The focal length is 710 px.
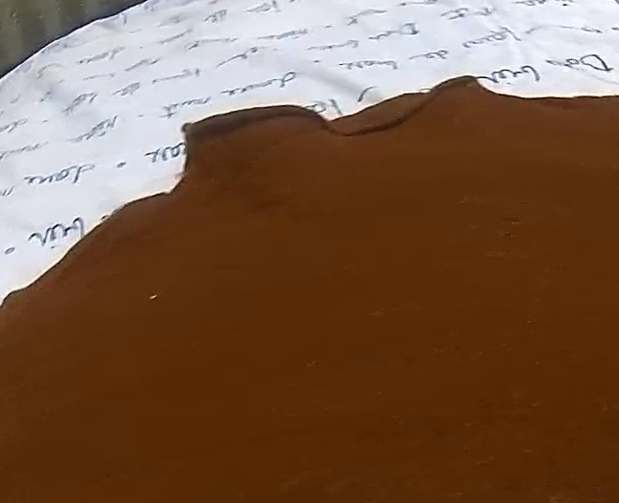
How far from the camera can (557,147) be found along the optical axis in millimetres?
306

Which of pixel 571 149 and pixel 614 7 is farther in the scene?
pixel 614 7

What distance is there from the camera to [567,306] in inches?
8.49

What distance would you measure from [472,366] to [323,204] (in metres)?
0.12

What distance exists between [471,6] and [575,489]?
1.479ft

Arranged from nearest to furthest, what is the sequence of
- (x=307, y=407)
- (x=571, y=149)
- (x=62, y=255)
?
1. (x=307, y=407)
2. (x=571, y=149)
3. (x=62, y=255)

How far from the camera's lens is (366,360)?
0.22 meters

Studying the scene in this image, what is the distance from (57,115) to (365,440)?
0.43m

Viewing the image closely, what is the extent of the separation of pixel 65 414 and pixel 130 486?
0.171ft

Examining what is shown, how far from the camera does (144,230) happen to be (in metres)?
0.34

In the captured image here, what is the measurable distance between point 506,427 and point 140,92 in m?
0.42

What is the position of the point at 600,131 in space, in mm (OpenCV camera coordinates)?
(132, -60, 310)

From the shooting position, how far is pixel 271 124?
353 millimetres

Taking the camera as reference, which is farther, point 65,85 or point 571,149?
point 65,85

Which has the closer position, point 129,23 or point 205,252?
point 205,252

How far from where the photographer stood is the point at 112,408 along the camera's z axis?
239 millimetres

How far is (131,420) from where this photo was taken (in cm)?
23.1

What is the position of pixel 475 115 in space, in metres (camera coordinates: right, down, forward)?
(0.081, -0.071, 0.351)

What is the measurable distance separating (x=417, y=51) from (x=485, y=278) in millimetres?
272

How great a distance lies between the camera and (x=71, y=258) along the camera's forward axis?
34.4 cm

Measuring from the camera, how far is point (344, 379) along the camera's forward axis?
217mm

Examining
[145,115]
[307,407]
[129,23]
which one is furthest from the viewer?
[129,23]

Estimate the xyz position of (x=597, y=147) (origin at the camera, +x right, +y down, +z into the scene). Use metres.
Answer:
(0.125, -0.050, 0.299)
